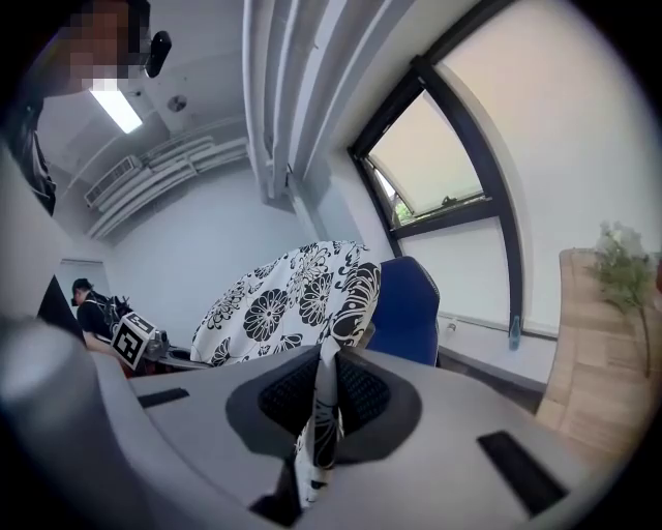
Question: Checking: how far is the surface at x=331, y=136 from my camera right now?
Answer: 0.644 metres

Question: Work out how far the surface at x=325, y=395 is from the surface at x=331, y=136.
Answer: 0.913 metres

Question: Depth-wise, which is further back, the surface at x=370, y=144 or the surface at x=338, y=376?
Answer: The surface at x=370, y=144

